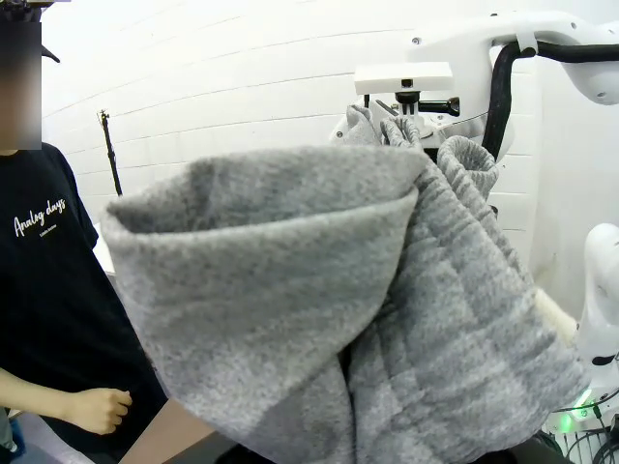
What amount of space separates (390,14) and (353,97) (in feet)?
1.138

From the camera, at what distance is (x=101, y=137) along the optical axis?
66.06 inches

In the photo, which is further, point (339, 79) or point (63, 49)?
point (63, 49)

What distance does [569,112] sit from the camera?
1042 mm

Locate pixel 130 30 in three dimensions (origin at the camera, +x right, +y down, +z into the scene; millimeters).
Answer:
(-860, -999, 1327)

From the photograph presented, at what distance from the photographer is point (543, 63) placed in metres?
1.004

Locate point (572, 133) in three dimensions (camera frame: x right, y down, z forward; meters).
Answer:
(1.054, -0.413, 1.073)

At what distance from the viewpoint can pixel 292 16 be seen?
113.2 centimetres

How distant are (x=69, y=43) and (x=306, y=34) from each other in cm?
144.6

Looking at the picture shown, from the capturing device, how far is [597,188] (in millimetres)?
1115

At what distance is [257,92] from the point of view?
4.313 feet

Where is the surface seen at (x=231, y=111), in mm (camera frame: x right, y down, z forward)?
(-321, -527, 1382)

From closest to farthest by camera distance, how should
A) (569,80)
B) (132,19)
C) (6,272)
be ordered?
(6,272), (569,80), (132,19)

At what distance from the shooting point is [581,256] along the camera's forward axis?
1.261m

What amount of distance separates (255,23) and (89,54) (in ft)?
3.393

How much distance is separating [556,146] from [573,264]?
1.862ft

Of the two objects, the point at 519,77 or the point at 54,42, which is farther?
the point at 54,42

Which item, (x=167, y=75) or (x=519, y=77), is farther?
(x=167, y=75)

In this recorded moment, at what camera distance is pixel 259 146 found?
142.2 centimetres

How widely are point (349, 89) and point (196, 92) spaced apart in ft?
2.178

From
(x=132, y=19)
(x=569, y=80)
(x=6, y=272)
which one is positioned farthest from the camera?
(x=132, y=19)

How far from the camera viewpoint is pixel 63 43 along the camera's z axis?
4.795 ft

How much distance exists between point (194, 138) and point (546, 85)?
1.512 m
